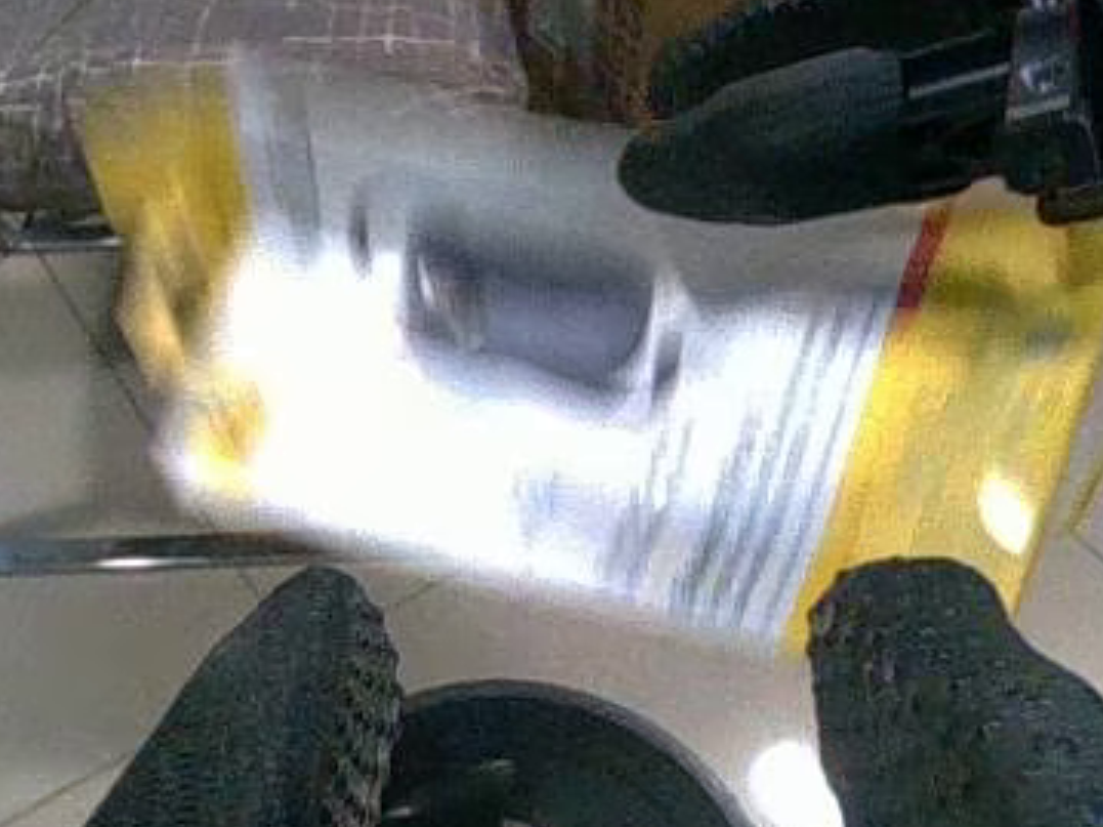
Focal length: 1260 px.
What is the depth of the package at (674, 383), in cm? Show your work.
Real size ≈ 19.3 cm
Endpoints: (127, 284), (1064, 455)
Apparent size = √((1064 − 127)² + (455 − 284)²) = 952 px
Depth = focal length × real size ÷ apparent size = 1260 × 19.3 ÷ 952 = 25.5 cm
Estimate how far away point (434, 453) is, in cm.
25.9
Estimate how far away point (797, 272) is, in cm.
24.4
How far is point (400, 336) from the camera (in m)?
0.261
